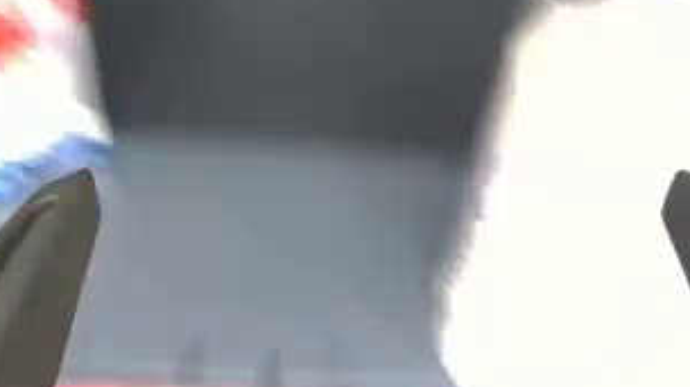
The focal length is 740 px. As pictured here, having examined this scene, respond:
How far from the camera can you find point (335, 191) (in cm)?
36.9

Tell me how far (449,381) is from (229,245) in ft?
0.385

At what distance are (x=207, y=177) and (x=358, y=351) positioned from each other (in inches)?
4.77

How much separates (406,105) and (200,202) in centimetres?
12.4

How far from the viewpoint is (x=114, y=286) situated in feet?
1.085

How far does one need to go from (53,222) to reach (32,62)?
26.0 centimetres

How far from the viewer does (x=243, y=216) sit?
14.09 inches

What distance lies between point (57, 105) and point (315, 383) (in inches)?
7.23

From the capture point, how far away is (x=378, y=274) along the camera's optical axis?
1.112ft

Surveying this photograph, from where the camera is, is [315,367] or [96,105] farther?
[96,105]

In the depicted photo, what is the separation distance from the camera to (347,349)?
1.029ft

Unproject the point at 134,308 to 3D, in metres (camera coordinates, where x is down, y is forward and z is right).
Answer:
(0.051, 0.323, -0.092)

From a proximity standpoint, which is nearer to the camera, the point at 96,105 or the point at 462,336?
the point at 462,336

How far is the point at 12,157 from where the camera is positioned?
1.173 feet

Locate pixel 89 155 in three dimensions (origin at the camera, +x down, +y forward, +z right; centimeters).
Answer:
(-1.9, 37.6, -12.9)

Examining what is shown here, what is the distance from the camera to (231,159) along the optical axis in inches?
14.95

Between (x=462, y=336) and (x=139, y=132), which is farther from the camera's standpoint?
(x=139, y=132)

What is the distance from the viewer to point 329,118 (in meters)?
0.401

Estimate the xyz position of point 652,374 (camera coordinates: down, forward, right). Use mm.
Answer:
(63, 258, 106)

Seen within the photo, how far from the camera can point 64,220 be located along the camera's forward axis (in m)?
0.110

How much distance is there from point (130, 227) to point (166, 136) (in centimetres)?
5.9
